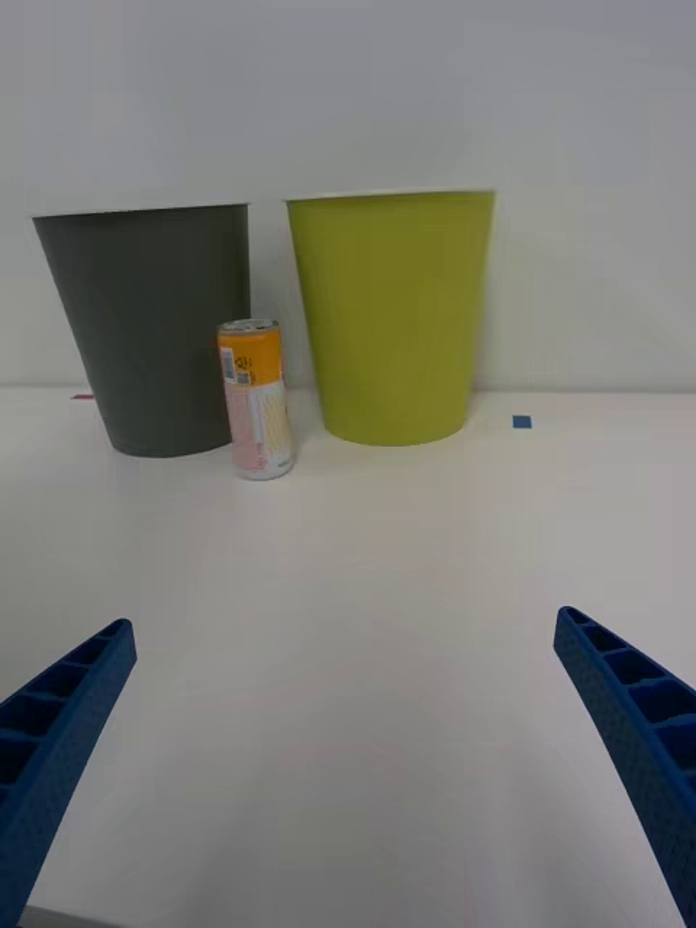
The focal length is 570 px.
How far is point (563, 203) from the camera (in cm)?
59.3
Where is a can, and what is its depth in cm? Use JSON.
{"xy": [253, 363], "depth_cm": 46.1}
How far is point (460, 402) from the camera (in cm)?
57.4
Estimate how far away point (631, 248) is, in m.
0.600
